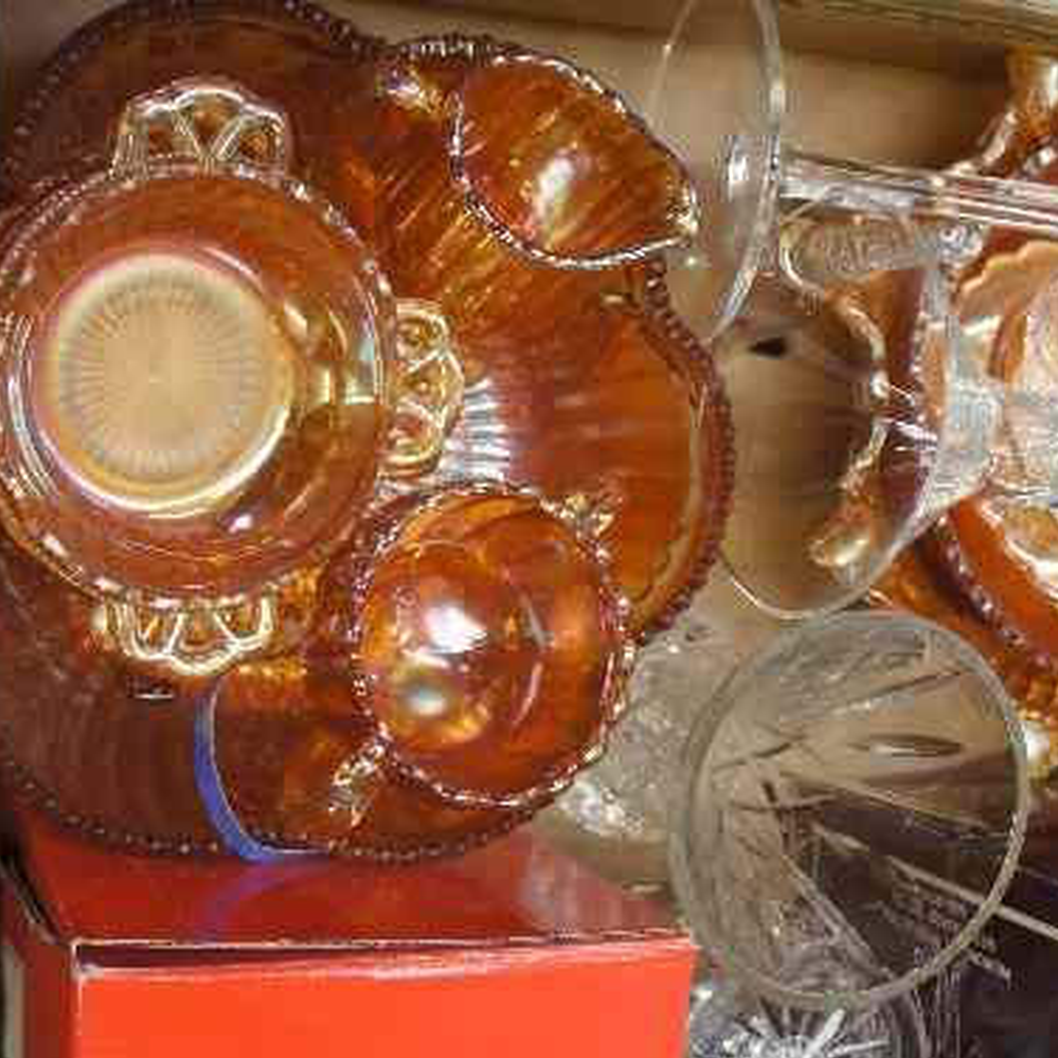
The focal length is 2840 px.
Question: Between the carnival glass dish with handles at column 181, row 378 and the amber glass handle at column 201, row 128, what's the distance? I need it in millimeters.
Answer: 66 millimeters.

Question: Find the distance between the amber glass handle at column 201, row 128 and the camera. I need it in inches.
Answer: 29.1 inches.

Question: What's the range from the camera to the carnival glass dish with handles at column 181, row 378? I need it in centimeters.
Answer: 75.5 centimeters.

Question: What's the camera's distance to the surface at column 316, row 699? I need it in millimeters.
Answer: 771 millimeters.

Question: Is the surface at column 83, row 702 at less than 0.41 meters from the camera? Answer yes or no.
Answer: No.

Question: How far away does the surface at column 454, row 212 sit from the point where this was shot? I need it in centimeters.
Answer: 80.5 centimeters.

